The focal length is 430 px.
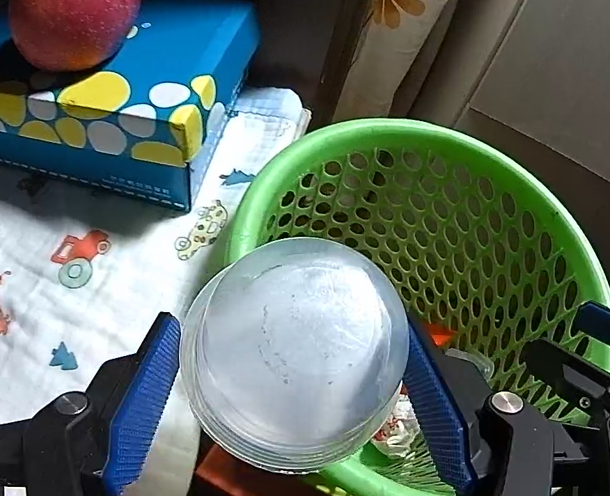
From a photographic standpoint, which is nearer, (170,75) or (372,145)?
(170,75)

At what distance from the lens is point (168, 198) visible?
27.0 cm

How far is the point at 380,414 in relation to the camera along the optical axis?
0.115m

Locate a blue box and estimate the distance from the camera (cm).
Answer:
(99, 101), 20.7 cm

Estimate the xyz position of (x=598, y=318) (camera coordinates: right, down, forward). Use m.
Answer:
(0.159, 0.041, 0.191)

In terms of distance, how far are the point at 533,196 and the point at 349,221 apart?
0.156m

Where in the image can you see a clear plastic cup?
[295, 352]

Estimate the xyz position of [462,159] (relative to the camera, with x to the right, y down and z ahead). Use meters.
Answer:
(0.125, -0.068, 0.318)

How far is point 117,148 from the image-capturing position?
223mm

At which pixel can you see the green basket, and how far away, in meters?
(517, 184), 0.311 meters

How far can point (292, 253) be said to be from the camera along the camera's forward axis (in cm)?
12.4

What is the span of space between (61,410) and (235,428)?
2.01 inches

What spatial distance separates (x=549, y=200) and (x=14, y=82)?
390 millimetres

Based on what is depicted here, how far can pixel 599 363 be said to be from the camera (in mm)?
235

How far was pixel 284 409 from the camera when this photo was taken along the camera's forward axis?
0.110 meters

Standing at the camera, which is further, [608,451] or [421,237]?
[421,237]

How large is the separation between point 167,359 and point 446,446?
74 mm

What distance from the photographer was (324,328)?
114 millimetres

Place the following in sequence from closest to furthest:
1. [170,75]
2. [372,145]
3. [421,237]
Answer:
[170,75]
[372,145]
[421,237]

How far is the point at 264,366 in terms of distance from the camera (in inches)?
4.40
